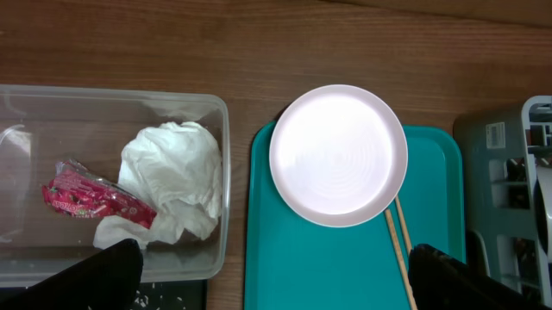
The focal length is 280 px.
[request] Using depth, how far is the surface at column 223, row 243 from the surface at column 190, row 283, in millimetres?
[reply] 117 millimetres
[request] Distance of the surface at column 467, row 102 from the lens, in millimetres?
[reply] 444 millimetres
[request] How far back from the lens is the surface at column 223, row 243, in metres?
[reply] 0.279 metres
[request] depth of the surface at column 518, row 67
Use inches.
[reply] 18.3 inches
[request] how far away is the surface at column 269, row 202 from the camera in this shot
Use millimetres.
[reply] 378 millimetres
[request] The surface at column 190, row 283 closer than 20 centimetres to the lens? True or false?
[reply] False
